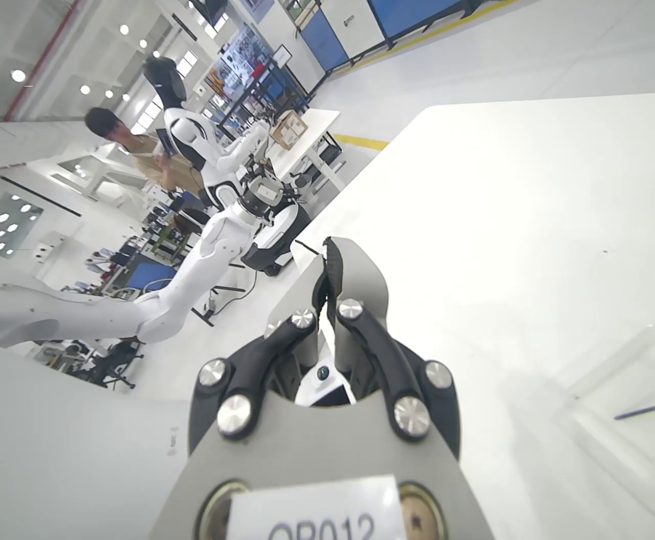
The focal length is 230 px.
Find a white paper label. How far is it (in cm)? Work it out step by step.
Location: (362, 509)
Endpoints: (231, 507), (400, 507)
Apparent size = 400 - 231 = 169 px
Physical size: about 3.4 cm
Distance = focal length * physical size / apparent size = 230 * 3.4 / 169 = 4.6 cm
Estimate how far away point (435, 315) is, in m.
0.334
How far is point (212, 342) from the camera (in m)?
2.381
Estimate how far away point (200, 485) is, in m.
0.048
